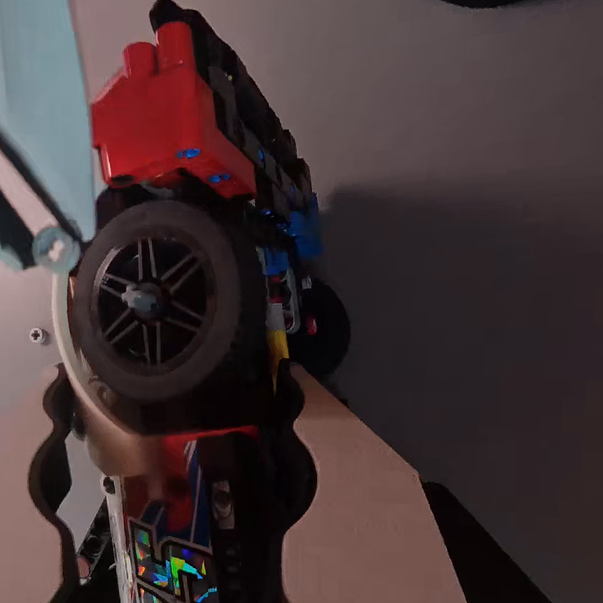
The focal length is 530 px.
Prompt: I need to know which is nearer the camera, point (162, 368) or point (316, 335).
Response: Point (162, 368)

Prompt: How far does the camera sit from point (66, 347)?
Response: Approx. 112 mm

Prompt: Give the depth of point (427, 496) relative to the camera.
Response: Approx. 92 mm

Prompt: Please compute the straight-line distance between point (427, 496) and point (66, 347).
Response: Approx. 80 mm

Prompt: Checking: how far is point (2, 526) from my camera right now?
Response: Approx. 69 mm

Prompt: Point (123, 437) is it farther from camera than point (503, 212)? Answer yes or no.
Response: No

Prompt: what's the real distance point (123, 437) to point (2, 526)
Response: Approx. 41 mm

